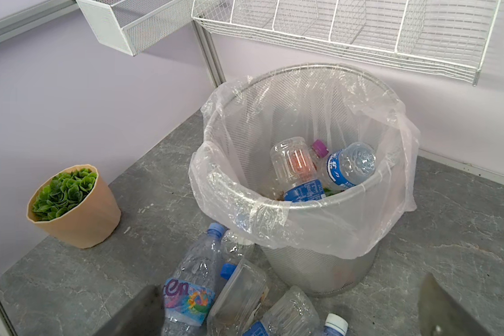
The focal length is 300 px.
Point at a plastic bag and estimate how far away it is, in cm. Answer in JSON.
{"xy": [335, 104], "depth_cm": 49.1}
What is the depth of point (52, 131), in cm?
68.2
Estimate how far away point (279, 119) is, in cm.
52.2
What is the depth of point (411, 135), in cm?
33.9
